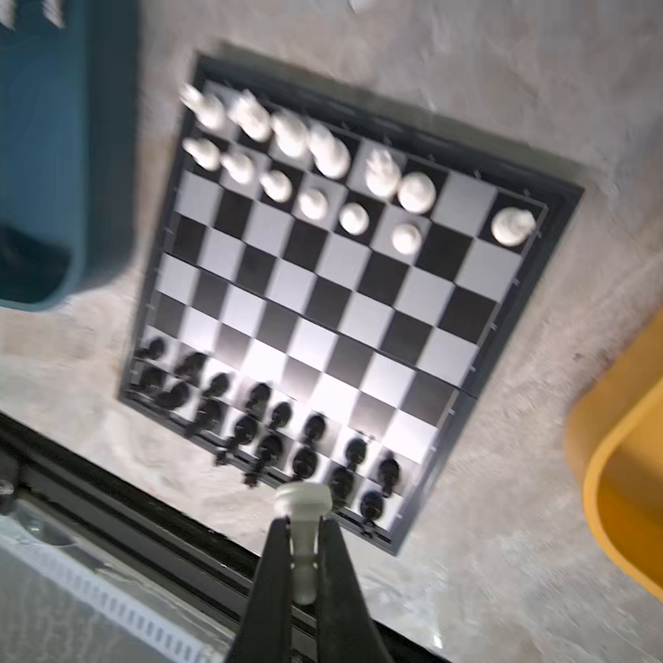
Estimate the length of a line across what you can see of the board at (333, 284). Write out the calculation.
Physical span: about 24.6 cm
Edges: (263, 482), (392, 121)
Span in the image = sqrt((392 - 263)^2 + (482 - 121)^2) = 383 px
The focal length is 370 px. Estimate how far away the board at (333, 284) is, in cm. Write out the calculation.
Distance = focal length * physical span / span in the image = 370 * 24.6 / 383 = 23.8 cm
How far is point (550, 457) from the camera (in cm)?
24.9
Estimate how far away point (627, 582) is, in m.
0.25
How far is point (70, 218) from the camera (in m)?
0.31
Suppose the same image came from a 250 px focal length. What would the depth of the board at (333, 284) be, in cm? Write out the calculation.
Distance = focal length * physical span / span in the image = 250 * 24.6 / 383 = 16.1 cm
